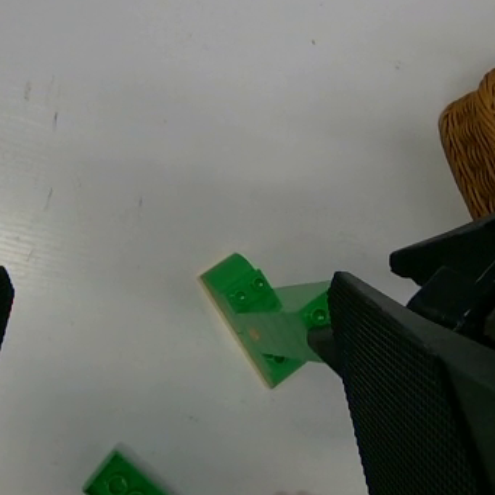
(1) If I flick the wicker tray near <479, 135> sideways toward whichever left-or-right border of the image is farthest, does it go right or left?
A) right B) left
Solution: B) left
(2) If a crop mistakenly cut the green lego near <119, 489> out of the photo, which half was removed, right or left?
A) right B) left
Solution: B) left
